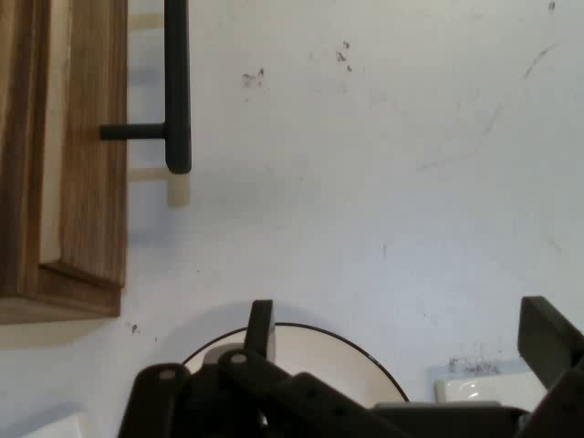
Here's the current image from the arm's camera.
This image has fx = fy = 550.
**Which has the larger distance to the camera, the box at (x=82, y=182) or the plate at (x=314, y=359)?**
The plate.

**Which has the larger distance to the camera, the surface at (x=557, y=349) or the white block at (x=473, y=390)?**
The white block at (x=473, y=390).

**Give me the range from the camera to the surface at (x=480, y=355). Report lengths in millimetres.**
I'd estimate 376 mm.

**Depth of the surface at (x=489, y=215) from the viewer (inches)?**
15.7 in, roughly.

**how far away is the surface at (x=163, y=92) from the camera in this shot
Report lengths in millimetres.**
The camera is 435 mm from the surface at (x=163, y=92).

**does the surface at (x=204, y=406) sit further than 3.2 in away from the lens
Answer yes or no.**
Yes

